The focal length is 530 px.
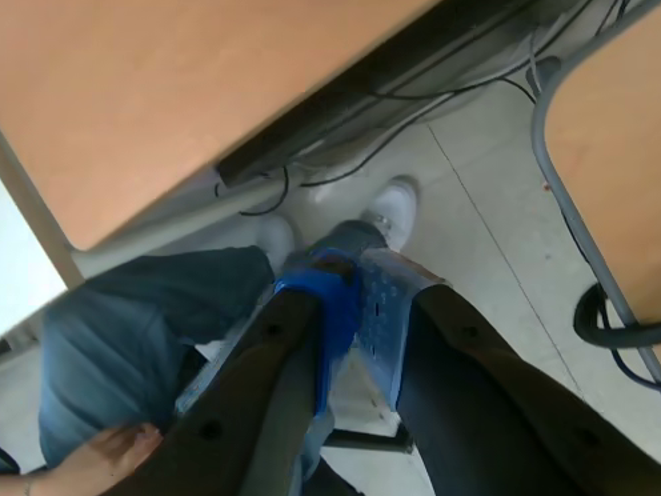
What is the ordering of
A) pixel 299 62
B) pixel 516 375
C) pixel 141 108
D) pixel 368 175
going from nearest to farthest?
pixel 516 375, pixel 299 62, pixel 141 108, pixel 368 175

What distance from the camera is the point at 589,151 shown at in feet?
1.133

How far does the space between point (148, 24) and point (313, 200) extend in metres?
0.810

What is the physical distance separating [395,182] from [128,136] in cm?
73.4

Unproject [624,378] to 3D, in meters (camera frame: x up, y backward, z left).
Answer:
(-0.271, -1.103, -0.610)

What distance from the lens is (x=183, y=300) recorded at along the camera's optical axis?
1003 mm

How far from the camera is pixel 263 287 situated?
116.7 cm

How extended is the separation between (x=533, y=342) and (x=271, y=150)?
0.801m

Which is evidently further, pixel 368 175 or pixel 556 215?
pixel 368 175

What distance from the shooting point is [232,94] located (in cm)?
43.1

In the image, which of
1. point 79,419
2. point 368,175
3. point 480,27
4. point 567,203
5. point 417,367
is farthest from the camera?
point 368,175

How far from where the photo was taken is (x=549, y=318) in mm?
1121

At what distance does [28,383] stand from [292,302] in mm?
1997

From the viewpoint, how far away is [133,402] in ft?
2.874

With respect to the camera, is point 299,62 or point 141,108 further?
point 141,108

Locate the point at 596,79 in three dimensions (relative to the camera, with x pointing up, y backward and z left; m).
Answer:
(0.105, -0.332, -0.166)

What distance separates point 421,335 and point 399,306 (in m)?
0.011

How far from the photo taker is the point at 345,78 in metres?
0.543

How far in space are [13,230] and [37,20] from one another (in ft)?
0.718

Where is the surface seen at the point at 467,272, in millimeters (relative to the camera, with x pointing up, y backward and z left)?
(-54, -1153, -296)

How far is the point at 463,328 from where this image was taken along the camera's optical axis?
9.4 centimetres

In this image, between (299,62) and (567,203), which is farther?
(299,62)

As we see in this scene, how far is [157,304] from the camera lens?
3.115 feet
